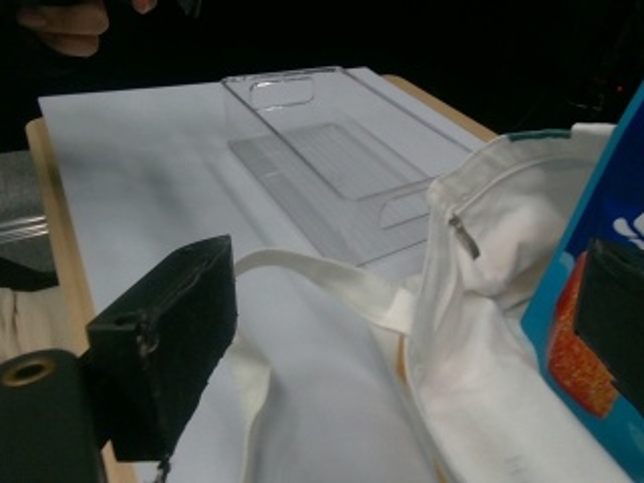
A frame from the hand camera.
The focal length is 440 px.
Would the surface at (x=592, y=184) be farther from the viewpoint than the surface at (x=397, y=262)? (yes/no) No.
Along the viewing direction, how far away is the surface at (x=109, y=254)? Use a full sentence. The depth at the surface at (x=109, y=254) is 0.377m.
Of the surface at (x=141, y=196) and the surface at (x=606, y=425), which one is farther from the camera? Use a full sentence. Between the surface at (x=606, y=425) and the surface at (x=141, y=196), the one lying at greater depth is the surface at (x=141, y=196).
